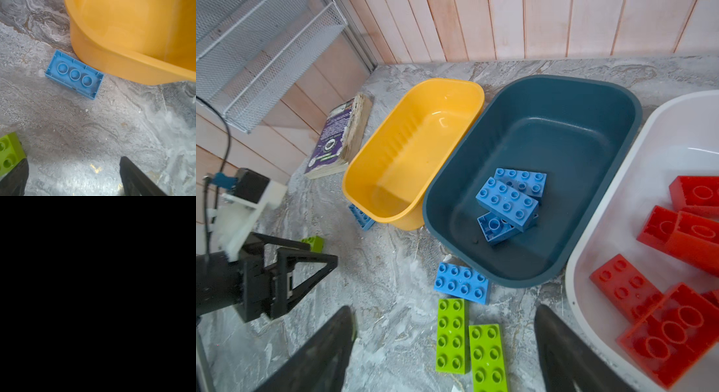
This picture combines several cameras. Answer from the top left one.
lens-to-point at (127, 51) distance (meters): 0.086
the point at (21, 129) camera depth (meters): 0.111
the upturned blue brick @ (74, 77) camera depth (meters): 0.132
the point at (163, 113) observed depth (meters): 0.173
